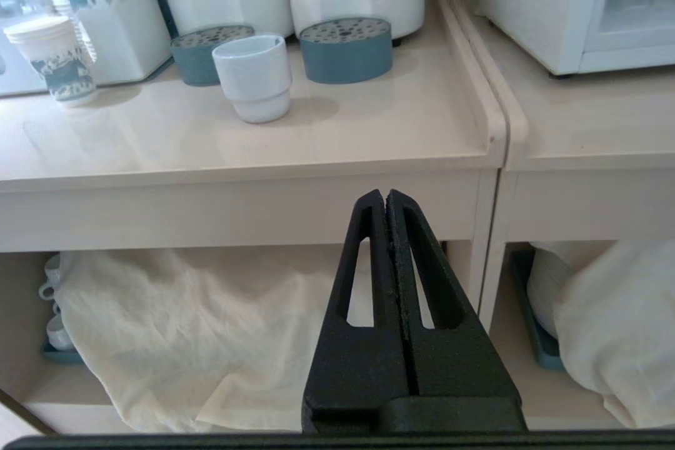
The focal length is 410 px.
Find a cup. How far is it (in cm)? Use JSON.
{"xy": [251, 58], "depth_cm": 39.1}
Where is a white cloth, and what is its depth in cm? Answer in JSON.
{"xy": [654, 305], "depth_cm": 57.5}
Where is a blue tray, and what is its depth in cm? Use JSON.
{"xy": [542, 341], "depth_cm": 71.2}
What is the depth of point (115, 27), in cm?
54.7
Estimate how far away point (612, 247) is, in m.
0.534
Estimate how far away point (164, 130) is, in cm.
45.7
